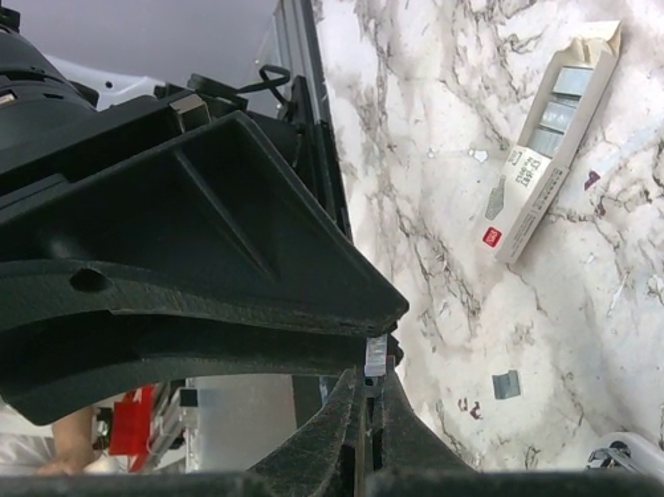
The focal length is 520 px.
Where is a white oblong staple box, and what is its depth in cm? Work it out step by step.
Pixel: (577, 74)
Edge pixels: (495, 256), (601, 21)
Size in the image = sqrt((601 - 495)^2 + (256 - 21)^2) = 258 px
Actual size ≈ 11.8 cm
Distance = focal length * actual size / size in the image = 520 * 11.8 / 258 = 23.8 cm
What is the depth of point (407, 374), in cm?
35.3
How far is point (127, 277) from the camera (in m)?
0.131
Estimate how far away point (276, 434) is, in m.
0.538
